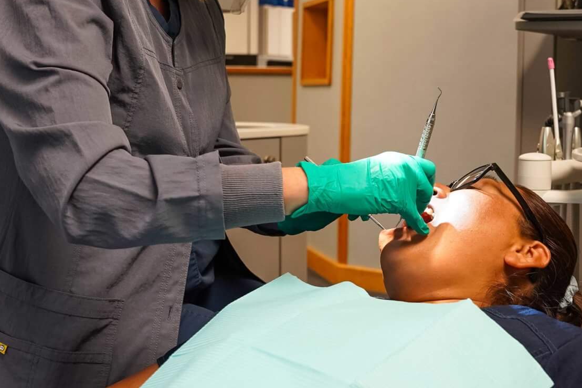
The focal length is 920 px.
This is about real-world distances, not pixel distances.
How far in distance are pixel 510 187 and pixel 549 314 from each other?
0.62 ft

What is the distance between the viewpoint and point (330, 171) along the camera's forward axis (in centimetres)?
125

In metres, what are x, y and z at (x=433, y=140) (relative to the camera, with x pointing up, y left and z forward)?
(0.25, -0.67, 4.31)

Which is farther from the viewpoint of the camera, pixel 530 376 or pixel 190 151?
pixel 190 151

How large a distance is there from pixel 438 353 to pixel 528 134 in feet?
4.78

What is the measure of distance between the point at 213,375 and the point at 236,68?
484 cm

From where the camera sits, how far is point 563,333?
40.5 inches

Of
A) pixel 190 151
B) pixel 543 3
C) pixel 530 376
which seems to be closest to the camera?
pixel 530 376

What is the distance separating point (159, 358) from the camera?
53.1 inches

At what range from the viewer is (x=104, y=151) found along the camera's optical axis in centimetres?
112

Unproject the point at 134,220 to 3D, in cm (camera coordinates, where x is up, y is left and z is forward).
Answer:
(-3, 18, 112)

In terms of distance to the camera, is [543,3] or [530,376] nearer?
[530,376]

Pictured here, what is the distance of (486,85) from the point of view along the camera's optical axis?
161 inches

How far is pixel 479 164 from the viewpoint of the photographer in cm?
423

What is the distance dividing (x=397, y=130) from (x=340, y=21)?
2.16ft

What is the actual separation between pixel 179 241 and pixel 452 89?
10.3 ft

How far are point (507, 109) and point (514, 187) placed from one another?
2771 millimetres

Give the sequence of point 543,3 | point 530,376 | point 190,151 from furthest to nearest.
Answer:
point 543,3, point 190,151, point 530,376

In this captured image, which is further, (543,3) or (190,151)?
(543,3)

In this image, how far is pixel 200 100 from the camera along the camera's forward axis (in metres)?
1.49

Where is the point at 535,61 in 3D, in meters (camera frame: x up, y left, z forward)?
(0.33, -0.60, 2.25)

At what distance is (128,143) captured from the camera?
1.20m

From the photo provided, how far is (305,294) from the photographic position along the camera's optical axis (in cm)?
113
